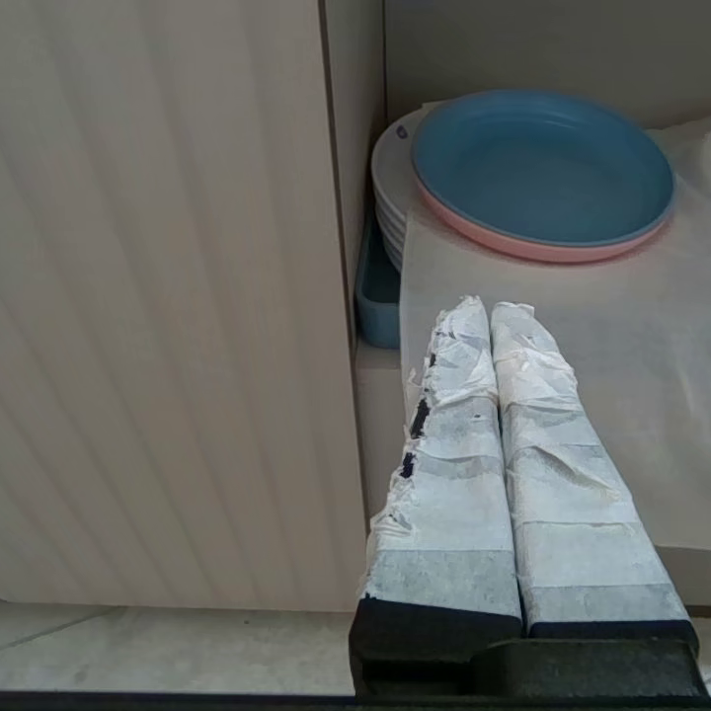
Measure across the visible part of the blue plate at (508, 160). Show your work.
Real size ≈ 19.5 cm
Edge pixels: (414, 140), (672, 195)
Size in the image = √((672 − 414)² + (195 − 140)²) = 264 px
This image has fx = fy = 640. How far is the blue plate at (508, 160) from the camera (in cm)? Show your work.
Distance from the camera = focal length × real size / size in the image = 640 × 19.5 / 264 = 47.3 cm
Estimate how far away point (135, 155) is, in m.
0.314
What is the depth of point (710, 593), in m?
0.700
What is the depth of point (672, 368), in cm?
44.5
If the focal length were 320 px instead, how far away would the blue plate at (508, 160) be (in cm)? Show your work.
Distance from the camera = focal length × real size / size in the image = 320 × 19.5 / 264 = 23.6 cm
